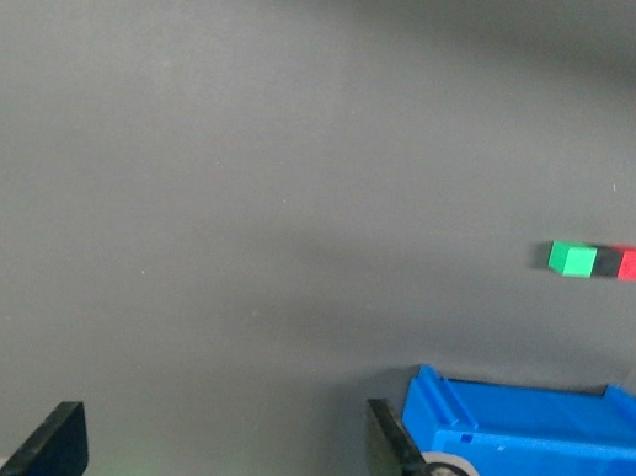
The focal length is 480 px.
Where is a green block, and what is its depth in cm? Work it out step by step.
Pixel: (571, 258)
Endpoints: (571, 276), (573, 243)
Apparent size = √((573 − 571)² + (276 − 243)²) = 33 px
Actual size ≈ 4.2 cm
Distance from the camera = focal length × actual size / apparent size = 480 × 4.2 / 33 = 61.1 cm
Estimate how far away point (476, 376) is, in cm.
67.1
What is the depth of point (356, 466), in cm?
71.5
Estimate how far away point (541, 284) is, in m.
0.634
